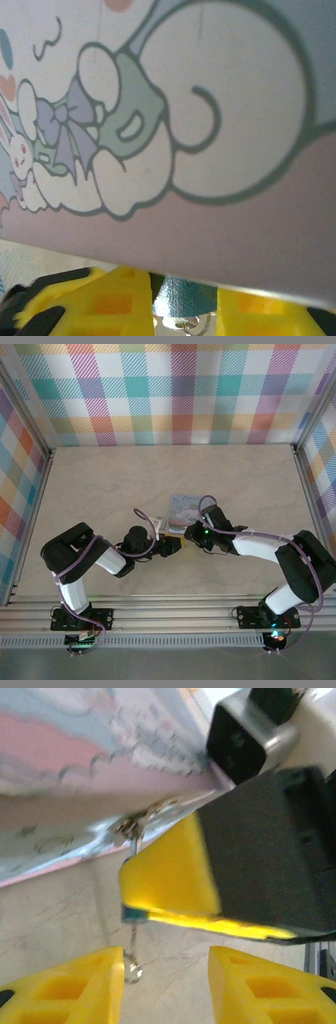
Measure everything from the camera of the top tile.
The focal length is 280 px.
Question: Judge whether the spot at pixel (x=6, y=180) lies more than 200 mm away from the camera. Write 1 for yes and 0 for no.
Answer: 0

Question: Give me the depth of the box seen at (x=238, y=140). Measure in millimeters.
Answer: ~42 mm

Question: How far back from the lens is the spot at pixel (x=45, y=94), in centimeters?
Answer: ~6.6 cm

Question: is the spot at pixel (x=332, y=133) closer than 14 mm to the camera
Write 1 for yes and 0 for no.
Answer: 0

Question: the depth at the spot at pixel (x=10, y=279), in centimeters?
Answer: ~51.5 cm

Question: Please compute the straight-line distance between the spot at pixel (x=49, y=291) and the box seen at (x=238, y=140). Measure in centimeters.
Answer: ~13.6 cm

